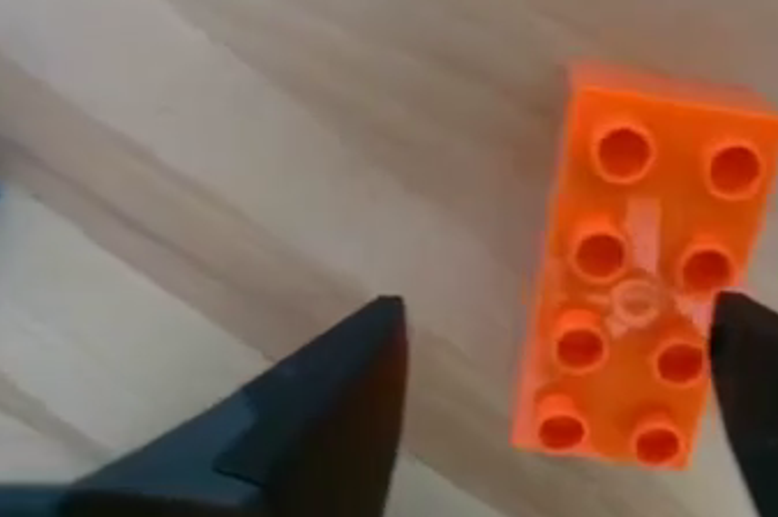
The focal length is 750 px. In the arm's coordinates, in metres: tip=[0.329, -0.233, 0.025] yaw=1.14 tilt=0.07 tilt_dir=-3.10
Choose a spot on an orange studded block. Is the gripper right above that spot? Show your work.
Orange studded block: at (647, 285)
Spot straight below the gripper: (559, 296)
Error right in the image ≈ 0.014 m
Error up in the image ≈ 0.002 m
Image right, in the arm's axes = (cos(yaw), sin(yaw)) = (cos(1.14), sin(1.14)) = (0.418, 0.909)
Image up, in the arm's axes = (-sin(yaw), cos(yaw)) = (-0.909, 0.418)
Move = error right × image right + error up × image up = 0.014 × (0.418, 0.909) + 0.002 × (-0.909, 0.418) = (0.004, 0.014) m
Target = tip + move = (0.329, -0.233) + (0.004, 0.014) = (0.333, -0.219) m
Distance to move = √(0.004² + 0.014²) = 0.015 m
Lined up (within 0.02 m)? 0.015 < 0.02, so yes
